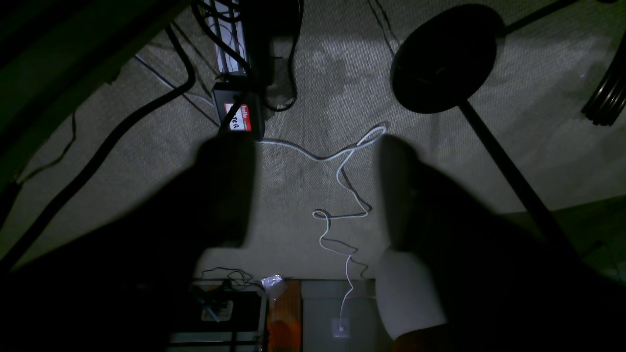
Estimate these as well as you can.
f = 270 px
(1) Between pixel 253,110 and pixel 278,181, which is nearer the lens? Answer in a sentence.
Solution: Pixel 253,110 is closest.
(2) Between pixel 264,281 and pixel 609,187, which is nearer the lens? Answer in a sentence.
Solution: Pixel 609,187 is closest.
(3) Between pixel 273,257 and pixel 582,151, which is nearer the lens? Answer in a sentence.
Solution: Pixel 582,151 is closest.
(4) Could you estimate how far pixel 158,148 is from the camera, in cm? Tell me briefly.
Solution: Around 79.8 cm.
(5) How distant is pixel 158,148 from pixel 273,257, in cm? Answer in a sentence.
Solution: I get 75.1 cm.
